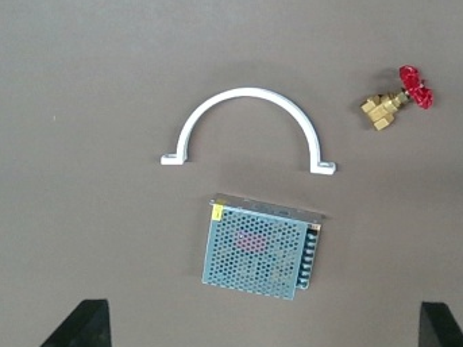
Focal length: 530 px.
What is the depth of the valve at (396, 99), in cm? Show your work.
Physical size: about 6.8 cm
Opposite edges: (369, 118), (422, 82)
Size in the image = sqrt((422 - 369)^2 + (118 - 82)^2) = 64 px
Distance = focal length * physical size / size in the image = 530 * 6.8 / 64 = 56.3 cm
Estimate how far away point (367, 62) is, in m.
0.588
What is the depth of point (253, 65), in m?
0.596
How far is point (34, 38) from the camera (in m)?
0.604
